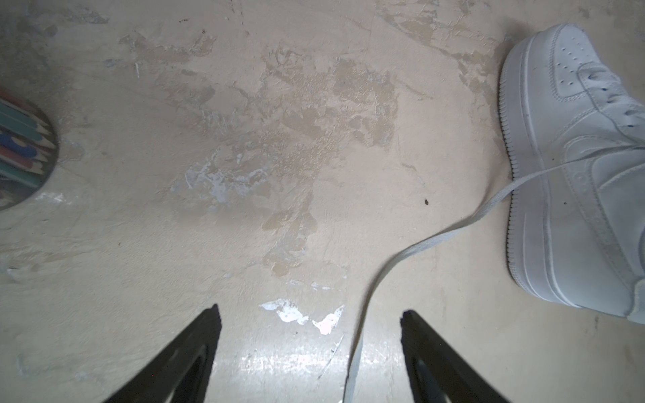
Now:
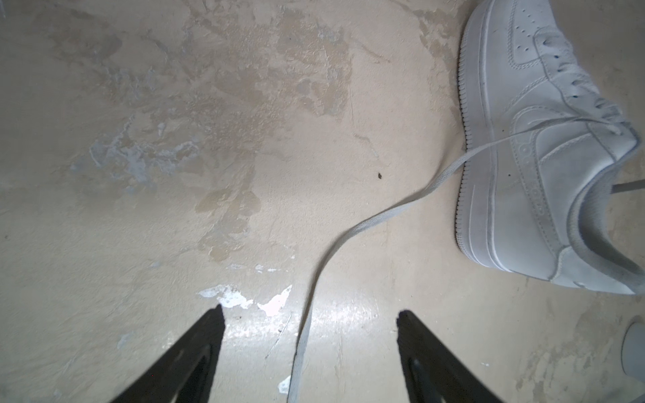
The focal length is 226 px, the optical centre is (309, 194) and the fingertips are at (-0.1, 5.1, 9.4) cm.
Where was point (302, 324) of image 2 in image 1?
[353, 346]
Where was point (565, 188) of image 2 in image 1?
[632, 217]
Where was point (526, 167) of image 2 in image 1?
[583, 195]
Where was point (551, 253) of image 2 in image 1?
[625, 285]
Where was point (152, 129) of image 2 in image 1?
[232, 158]
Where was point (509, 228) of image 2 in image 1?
[571, 258]
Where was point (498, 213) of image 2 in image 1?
[556, 242]
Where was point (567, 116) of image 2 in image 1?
[624, 144]
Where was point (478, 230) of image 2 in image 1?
[534, 260]
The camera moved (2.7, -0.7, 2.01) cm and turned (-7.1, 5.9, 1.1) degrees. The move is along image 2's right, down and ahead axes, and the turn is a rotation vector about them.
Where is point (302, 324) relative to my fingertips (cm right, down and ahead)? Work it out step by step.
Match in image 1: (353, 346)
Lens distortion: small
Without the rotation = (353, 346) rotated by (7.1, -5.9, -1.1) degrees = (329, 306)
Parallax in x = 329 − 302 = 27 px
Pixels from centre = 329 − 309 = 20 px
Depth = (focal length × move right − pixels from centre × move ahead) / parallax = (226 × 2.7 − 20 × 2.01) / 27 = (610.2 − 40.2) / 27 = 570 / 27 = 21.1 cm
Right of the camera ≈ -0.7 cm
Down from the camera ≈ 11.4 cm
Offset = (right, down, depth) − fingertips = (-0.7, 11.4, 21.1) − (-0.1, 5.1, 9.4) = (-0.6, 6.3, 11.7) cm
Between the fingers? no
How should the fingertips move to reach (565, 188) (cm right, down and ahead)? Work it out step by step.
Match in image 1: (632, 217)
Lens distortion: small
Without the rotation = (632, 217) rotated by (7.1, -5.9, -1.1) degrees = (569, 183)
Parallax in y = 183 − 188 = -5 px, too small to triangulate
Depth ≈ 17.7 cm
Right of the camera ≈ 20.2 cm
Down from the camera ≈ -0.4 cm
Offset = (right, down, depth) − fingertips = (20.2, -0.4, 17.7) − (-0.1, 5.1, 9.4) = (20.3, -5.5, 8.3) cm
Between the fingers? no
